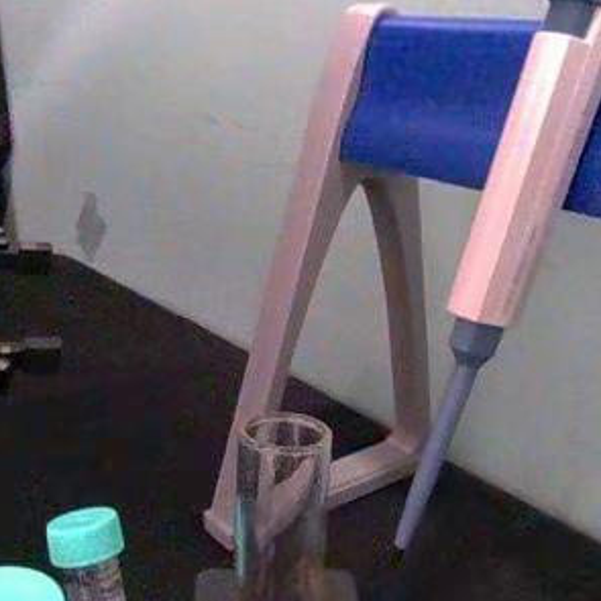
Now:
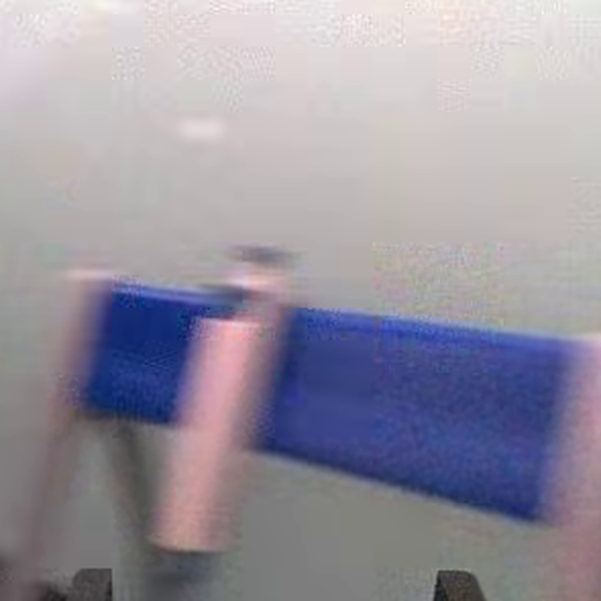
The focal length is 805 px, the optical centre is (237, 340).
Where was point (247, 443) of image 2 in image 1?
[560, 198]
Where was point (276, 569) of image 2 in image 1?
[546, 369]
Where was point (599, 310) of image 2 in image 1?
out of view
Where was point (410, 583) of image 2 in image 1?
out of view
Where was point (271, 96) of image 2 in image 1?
out of view
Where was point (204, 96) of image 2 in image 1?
out of view
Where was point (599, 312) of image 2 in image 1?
out of view
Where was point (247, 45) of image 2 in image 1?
out of view
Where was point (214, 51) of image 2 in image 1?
out of view
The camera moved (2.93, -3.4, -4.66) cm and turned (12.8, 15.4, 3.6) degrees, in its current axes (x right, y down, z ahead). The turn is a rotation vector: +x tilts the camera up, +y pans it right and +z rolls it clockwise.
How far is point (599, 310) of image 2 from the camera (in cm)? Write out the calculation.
In image 1: out of view, so can't triangulate
Depth by eye ≈ 39.0 cm
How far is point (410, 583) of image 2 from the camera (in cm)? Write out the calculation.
In image 1: out of view, so can't triangulate
Depth by eye ≈ 46.7 cm
